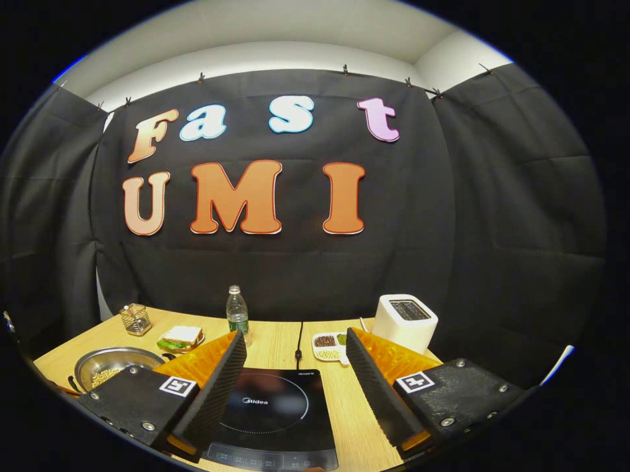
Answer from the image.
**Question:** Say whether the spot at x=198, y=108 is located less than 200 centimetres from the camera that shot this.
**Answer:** Yes.

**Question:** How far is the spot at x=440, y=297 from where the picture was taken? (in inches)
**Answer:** 31.8 inches.

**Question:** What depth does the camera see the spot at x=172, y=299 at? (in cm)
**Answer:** 73.5 centimetres.

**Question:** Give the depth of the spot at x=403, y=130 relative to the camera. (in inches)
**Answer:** 30.3 inches.

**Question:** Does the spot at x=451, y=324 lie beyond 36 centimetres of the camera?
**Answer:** Yes.

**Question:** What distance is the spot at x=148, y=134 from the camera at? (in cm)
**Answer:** 65.9 centimetres.

